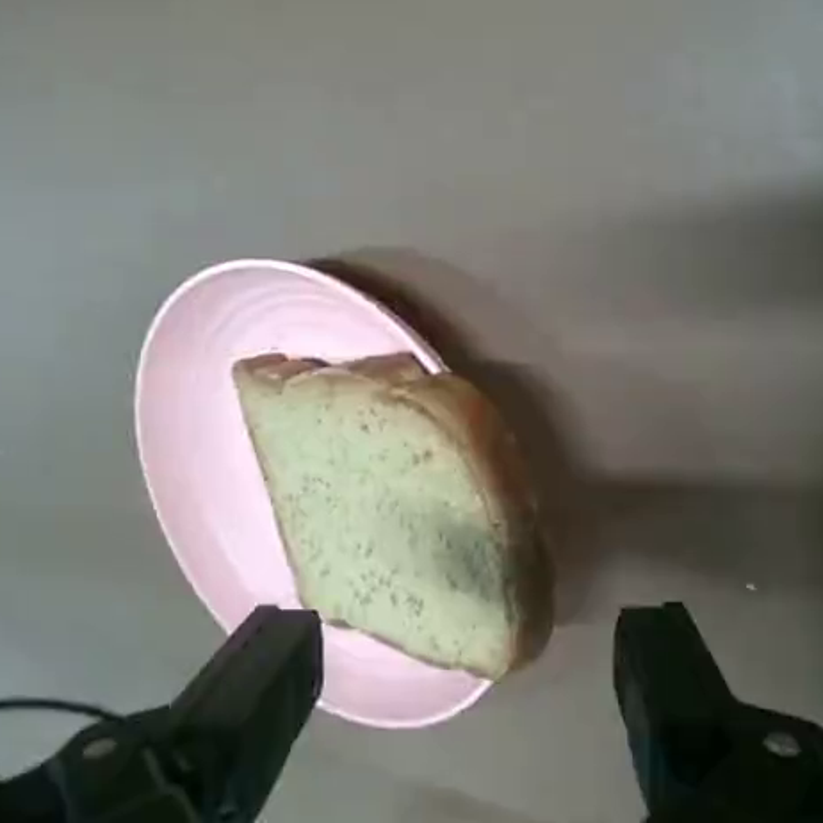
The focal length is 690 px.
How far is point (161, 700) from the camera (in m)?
0.449
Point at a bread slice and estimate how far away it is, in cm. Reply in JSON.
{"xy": [394, 474], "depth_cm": 21.8}
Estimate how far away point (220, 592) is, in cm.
32.7
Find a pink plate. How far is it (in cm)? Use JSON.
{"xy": [248, 307], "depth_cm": 26.8}
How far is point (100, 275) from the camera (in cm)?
33.7
